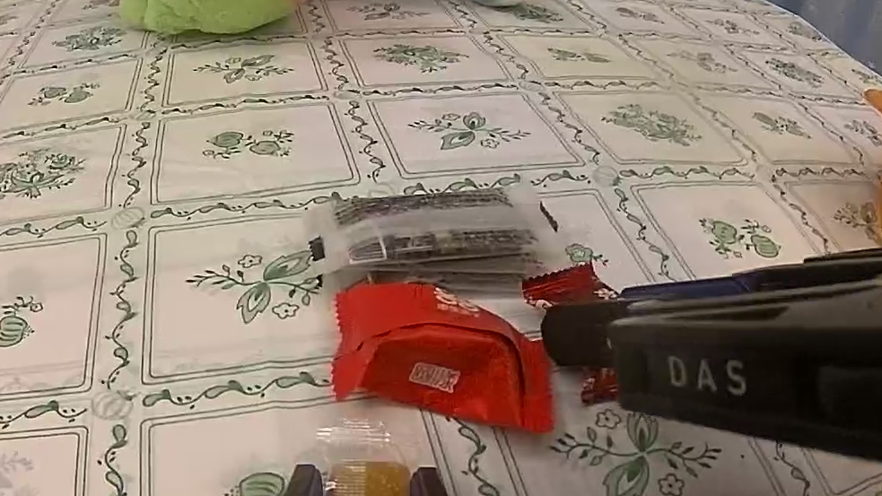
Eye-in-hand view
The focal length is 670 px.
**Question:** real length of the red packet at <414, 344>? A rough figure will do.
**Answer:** ~6 cm

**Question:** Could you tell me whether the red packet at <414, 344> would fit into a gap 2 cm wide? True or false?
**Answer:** false

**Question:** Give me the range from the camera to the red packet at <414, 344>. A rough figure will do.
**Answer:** ~18 cm

